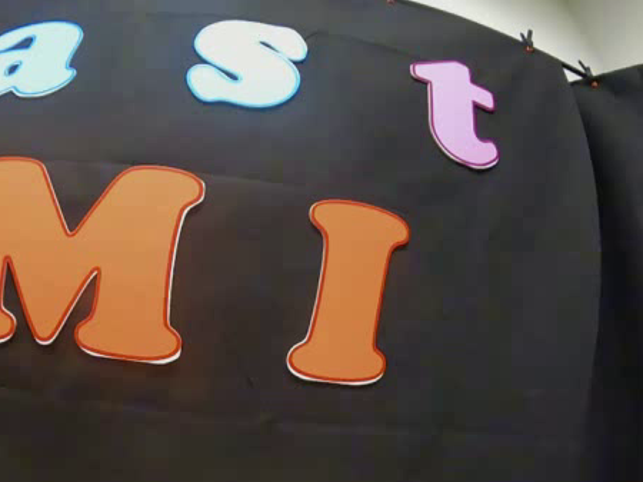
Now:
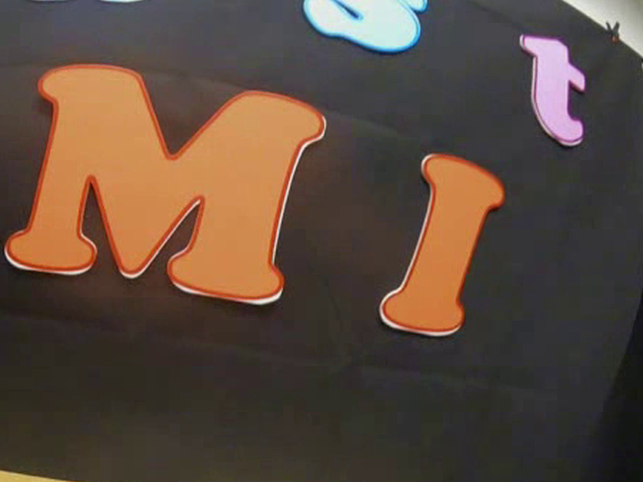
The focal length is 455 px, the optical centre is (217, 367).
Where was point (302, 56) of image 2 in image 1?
[185, 126]
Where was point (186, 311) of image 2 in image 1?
[96, 373]
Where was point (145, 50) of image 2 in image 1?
[50, 139]
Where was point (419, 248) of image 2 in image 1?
[320, 296]
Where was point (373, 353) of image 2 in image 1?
[290, 407]
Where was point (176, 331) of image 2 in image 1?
[89, 392]
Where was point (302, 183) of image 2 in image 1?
[188, 247]
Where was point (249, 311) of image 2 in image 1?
[153, 371]
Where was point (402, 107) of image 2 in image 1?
[285, 160]
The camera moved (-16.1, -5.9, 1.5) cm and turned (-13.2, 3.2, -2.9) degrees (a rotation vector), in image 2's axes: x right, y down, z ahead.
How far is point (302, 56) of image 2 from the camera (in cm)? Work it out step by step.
Match in image 1: (185, 126)
Lens distortion: too large to triangulate
Depth ~ 44.8 cm
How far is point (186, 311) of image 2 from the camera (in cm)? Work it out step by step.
Match in image 1: (96, 373)
Lens distortion: too large to triangulate
Depth ~ 58.2 cm
